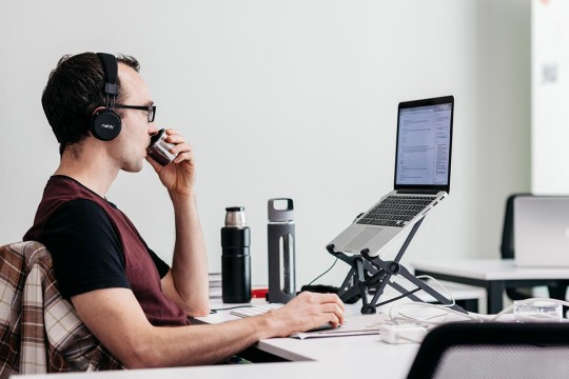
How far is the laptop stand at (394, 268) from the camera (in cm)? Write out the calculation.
Opposite edges: (326, 246), (465, 311)
Physical span parallel to the image plane ≈ 40.1 cm
Apparent span = √((465 - 326)² + (311 - 246)²) = 153 px
Focal length ≈ 850 px
Depth = focal length × physical span / apparent span = 850 × 40.1 / 153 = 222.8 cm
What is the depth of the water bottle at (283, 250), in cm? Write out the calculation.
Opposite edges: (282, 197), (281, 303)
Physical span parallel to the image plane ≈ 30.7 cm
Apparent span = √((282 - 281)² + (303 - 197)²) = 106 px
Depth = focal length × physical span / apparent span = 850 × 30.7 / 106 = 246.2 cm
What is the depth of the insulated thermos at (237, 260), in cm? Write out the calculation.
Opposite edges: (235, 206), (236, 303)
Physical span parallel to the image plane ≈ 28.7 cm
Apparent span = √((236 - 235)² + (303 - 206)²) = 97 px
Depth = focal length × physical span / apparent span = 850 × 28.7 / 97 = 251.5 cm
